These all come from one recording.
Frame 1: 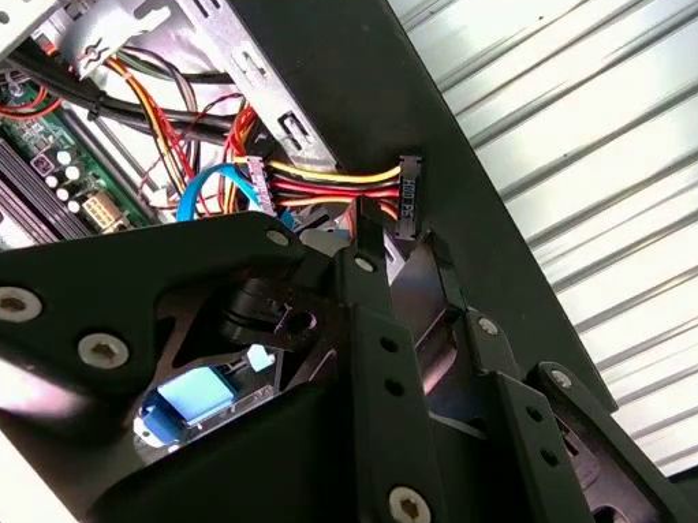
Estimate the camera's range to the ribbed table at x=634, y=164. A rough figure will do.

0.34 m from the camera.

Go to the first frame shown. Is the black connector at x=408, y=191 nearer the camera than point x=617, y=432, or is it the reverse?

Closer: point x=617, y=432

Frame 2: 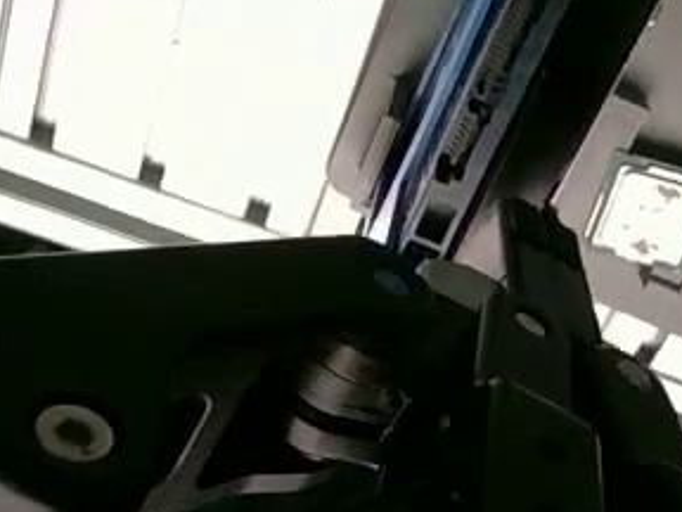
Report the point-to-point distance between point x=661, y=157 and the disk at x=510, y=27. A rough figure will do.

Somewhere around 0.18 m.

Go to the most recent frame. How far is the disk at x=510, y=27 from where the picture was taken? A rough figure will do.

0.16 m, roughly.

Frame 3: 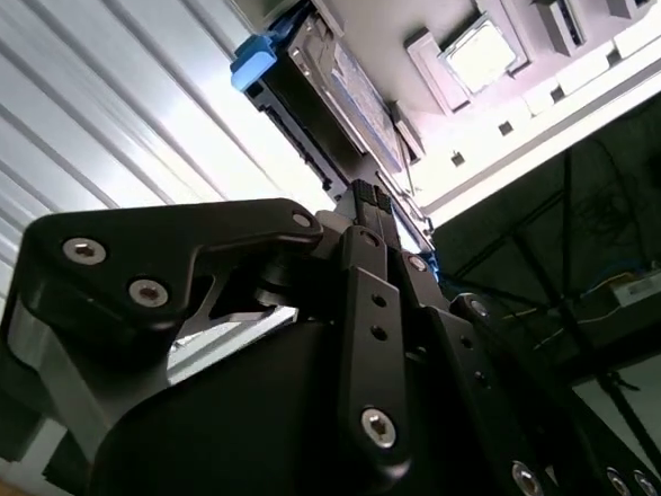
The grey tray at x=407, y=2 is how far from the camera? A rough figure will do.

I'd estimate 0.27 m.

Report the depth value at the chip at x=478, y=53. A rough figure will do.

The camera is 0.27 m from the chip at x=478, y=53.

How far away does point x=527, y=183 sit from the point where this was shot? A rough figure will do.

Roughly 1.19 m.

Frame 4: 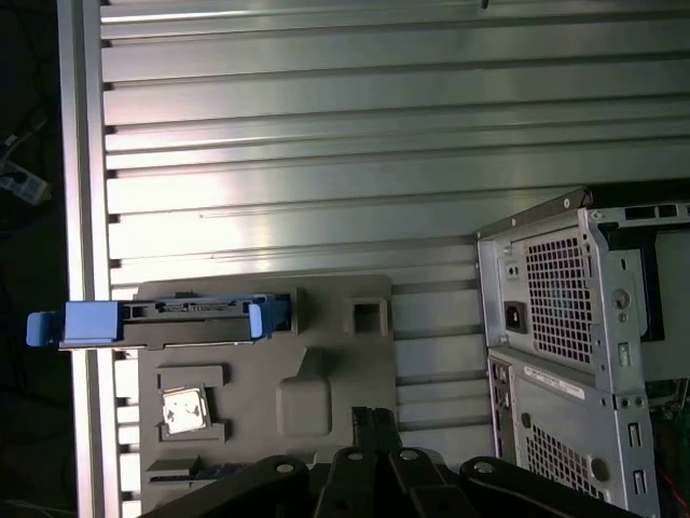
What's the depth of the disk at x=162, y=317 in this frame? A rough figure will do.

Estimated at 0.22 m.

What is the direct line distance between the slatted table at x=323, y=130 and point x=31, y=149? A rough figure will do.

It's about 1.17 m.

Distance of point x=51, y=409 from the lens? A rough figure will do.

Close to 1.13 m.

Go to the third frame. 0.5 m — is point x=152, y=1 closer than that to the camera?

yes

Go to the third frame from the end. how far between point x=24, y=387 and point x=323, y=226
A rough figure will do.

0.27 m or so.

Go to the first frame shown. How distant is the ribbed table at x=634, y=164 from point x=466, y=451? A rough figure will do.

I'd say 0.31 m.

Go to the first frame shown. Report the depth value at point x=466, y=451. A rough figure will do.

The camera is 0.09 m from point x=466, y=451.

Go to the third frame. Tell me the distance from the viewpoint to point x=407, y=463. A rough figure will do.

The camera is 0.06 m from point x=407, y=463.

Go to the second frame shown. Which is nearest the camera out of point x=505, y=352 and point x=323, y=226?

Should be point x=505, y=352.

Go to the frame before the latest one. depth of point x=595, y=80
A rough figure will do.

It's roughly 0.30 m from the lens.

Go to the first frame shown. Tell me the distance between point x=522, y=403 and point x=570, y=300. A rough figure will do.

About 0.31 m apart.

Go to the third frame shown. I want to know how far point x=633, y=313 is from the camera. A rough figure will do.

About 1.46 m.

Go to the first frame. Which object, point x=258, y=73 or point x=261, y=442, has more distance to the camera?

It's point x=258, y=73.

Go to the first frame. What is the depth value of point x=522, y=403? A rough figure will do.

The camera is 0.09 m from point x=522, y=403.

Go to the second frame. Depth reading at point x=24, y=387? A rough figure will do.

I'd say 0.08 m.

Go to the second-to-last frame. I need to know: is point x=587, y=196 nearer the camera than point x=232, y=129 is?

no

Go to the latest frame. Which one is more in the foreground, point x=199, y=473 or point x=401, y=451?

Point x=401, y=451 is nearer.

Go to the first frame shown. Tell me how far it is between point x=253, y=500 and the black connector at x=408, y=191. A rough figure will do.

They're about 0.10 m apart.

